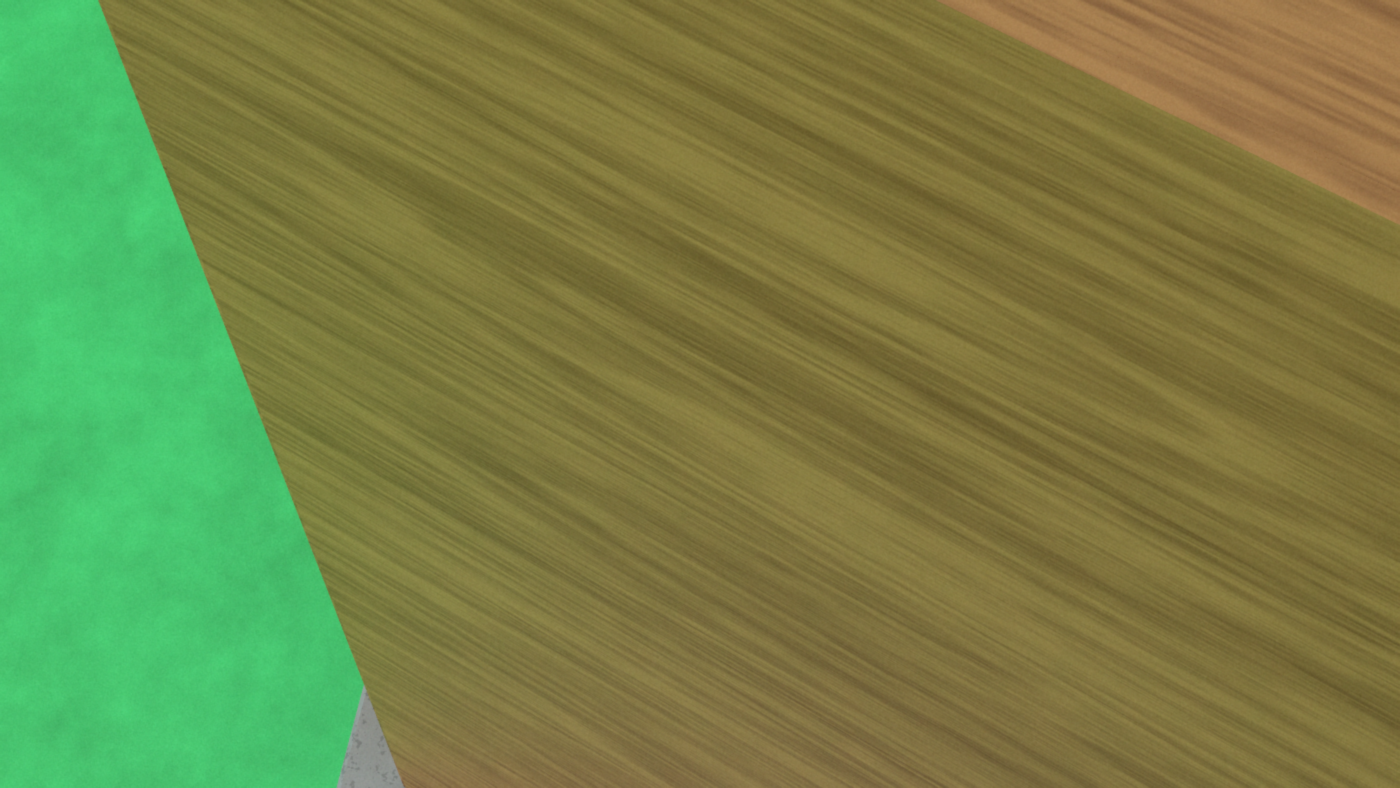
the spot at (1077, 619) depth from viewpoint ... 39cm
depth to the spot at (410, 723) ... 74cm
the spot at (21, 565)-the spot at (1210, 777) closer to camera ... The spot at (1210, 777)
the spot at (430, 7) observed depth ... 34cm
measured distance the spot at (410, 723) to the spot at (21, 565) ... 93cm
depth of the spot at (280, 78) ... 39cm
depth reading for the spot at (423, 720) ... 73cm
